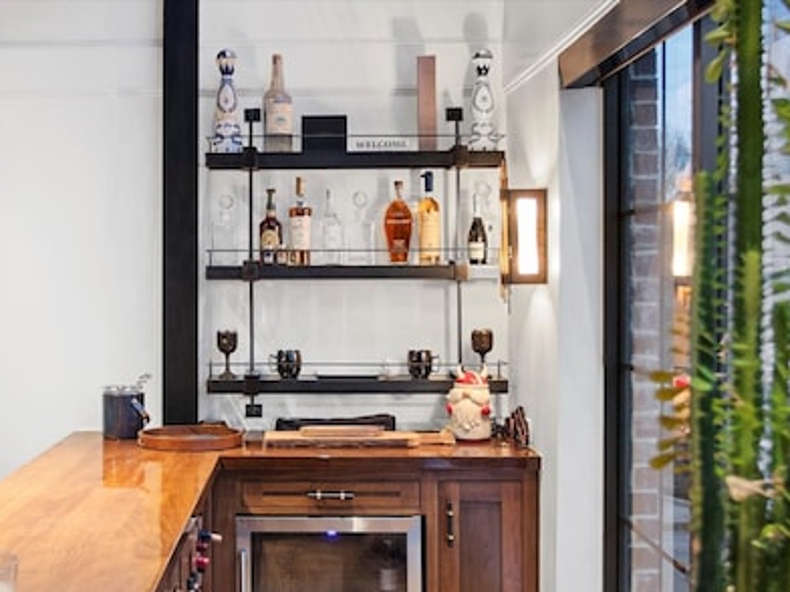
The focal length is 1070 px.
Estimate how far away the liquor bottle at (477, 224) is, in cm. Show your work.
Edge pixels: (475, 192), (479, 264)
Physical size ≈ 27.7 cm
Size in the image = √((479 − 475)² + (264 − 192)²) = 72 px
Distance = focal length × physical size / size in the image = 1070 × 27.7 / 72 = 411.7 cm
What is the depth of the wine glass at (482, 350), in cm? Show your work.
Edge pixels: (482, 328), (482, 373)
Physical size ≈ 16.7 cm
Size in the image = 373 − 328 = 45 px
Distance = focal length × physical size / size in the image = 1070 × 16.7 / 45 = 397.1 cm
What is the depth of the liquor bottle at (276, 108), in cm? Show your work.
Edge pixels: (276, 53), (280, 151)
Physical size ≈ 37.5 cm
Size in the image = √((280 − 276)² + (151 − 53)²) = 98 px
Distance = focal length × physical size / size in the image = 1070 × 37.5 / 98 = 409.4 cm
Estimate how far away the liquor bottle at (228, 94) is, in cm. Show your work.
Edge pixels: (227, 48), (226, 152)
Physical size ≈ 39.7 cm
Size in the image = √((227 − 226)² + (152 − 48)²) = 104 px
Distance = focal length × physical size / size in the image = 1070 × 39.7 / 104 = 408.5 cm
